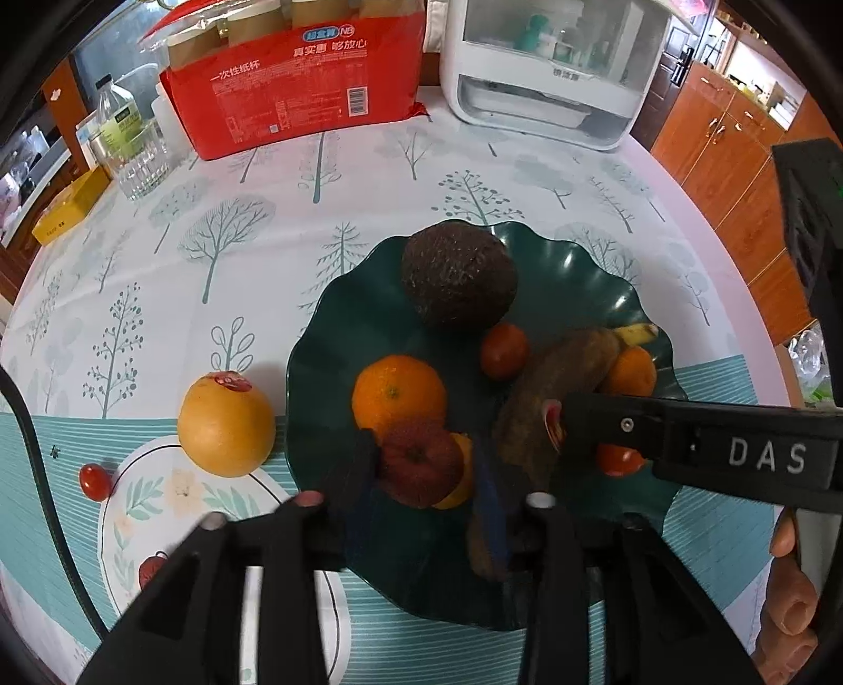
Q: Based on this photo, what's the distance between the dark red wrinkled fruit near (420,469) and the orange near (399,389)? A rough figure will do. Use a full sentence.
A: distance from the dark red wrinkled fruit near (420,469) to the orange near (399,389) is roughly 5 centimeters
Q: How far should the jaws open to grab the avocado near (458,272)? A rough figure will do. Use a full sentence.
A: The avocado near (458,272) measures 6 centimeters across.
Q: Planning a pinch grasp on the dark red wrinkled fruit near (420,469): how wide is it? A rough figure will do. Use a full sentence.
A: To fit around the dark red wrinkled fruit near (420,469), the fingers should spread 3 centimeters.
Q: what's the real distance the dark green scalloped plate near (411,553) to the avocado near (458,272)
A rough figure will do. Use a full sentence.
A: Between the dark green scalloped plate near (411,553) and the avocado near (458,272), the distance is 14 centimeters.
